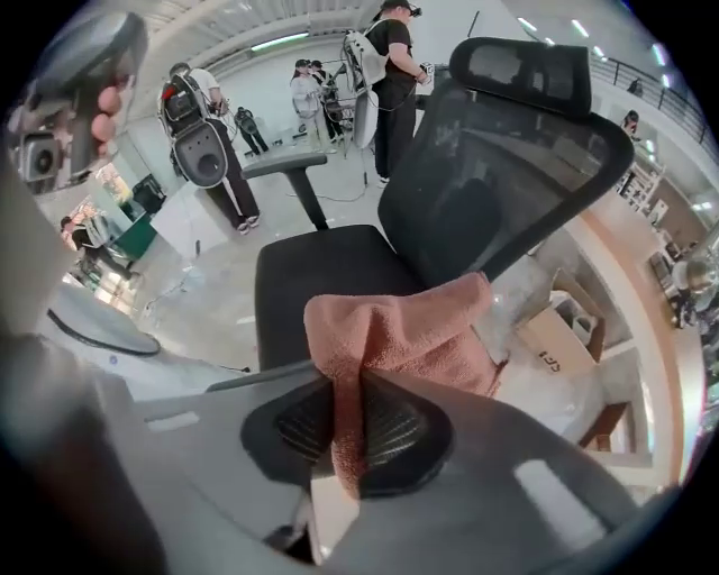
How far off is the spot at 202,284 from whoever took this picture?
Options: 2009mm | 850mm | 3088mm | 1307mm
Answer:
1307mm
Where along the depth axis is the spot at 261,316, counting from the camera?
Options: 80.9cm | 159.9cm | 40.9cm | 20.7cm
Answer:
40.9cm
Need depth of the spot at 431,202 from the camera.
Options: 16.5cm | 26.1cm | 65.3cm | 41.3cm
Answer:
41.3cm
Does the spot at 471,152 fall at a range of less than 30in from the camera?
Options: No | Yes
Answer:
Yes
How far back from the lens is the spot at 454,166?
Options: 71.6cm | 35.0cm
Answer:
35.0cm
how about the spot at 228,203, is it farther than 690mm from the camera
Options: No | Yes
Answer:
Yes
